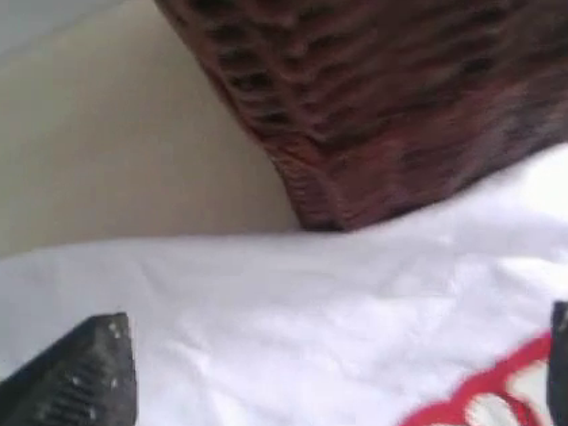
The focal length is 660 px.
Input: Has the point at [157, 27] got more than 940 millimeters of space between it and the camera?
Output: No.
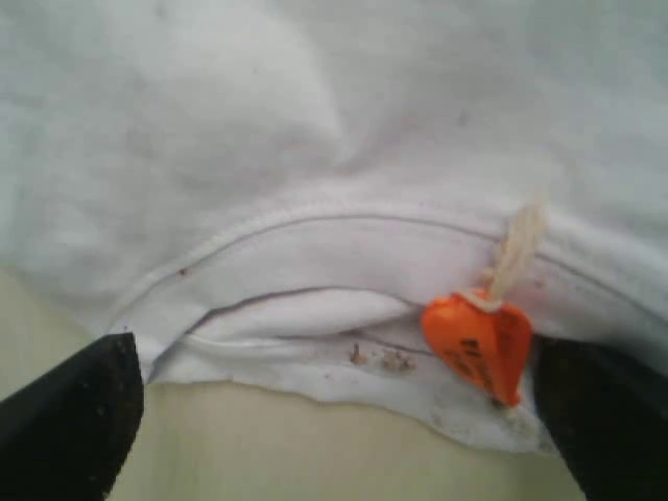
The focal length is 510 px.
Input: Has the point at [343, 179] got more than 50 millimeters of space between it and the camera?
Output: Yes.
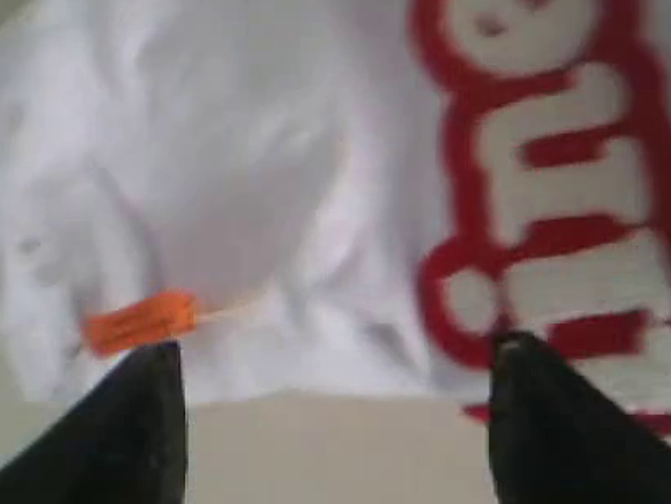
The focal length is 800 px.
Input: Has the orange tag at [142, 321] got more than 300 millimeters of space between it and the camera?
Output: No.
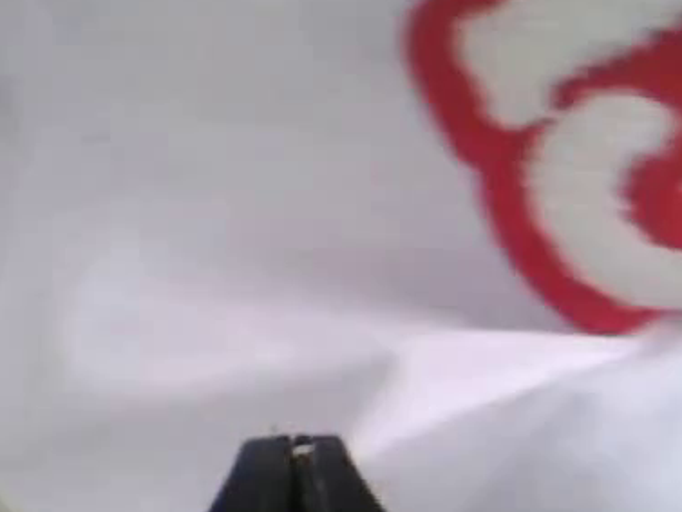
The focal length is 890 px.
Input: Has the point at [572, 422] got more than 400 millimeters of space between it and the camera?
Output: No.
